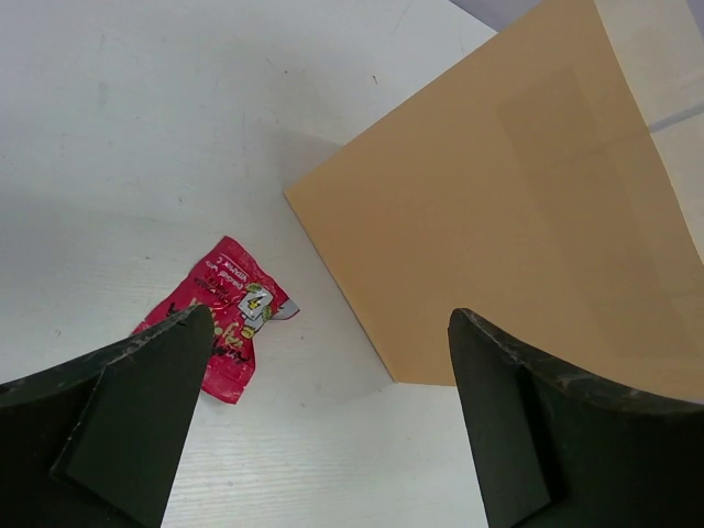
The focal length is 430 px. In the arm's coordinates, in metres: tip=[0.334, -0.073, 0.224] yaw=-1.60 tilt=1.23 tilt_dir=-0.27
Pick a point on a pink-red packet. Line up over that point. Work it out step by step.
Pink-red packet: pixel (226, 314)
Spot straight below the gripper: (180, 352)
Gap right in the image ≈ 0.029 m
Gap up in the image ≈ 0.030 m
Image right, in the arm's axes = (cos(yaw), sin(yaw)) = (cos(-1.60), sin(-1.60)) = (-0.029, -1.000)
Image up, in the arm's axes = (-sin(yaw), cos(yaw)) = (1.000, -0.029)
Move = gap right × image right + gap up × image up = 0.029 × (-0.029, -1.000) + 0.030 × (1.000, -0.029) = (0.029, -0.030) m
Goal = tip + move = (0.334, -0.073) + (0.029, -0.030) = (0.363, -0.103) m
Length of the move = √(0.029² + (-0.030)²) = 0.042 m
Already lined up (within 0.02 m)? 0.042 ≥ 0.02, so no
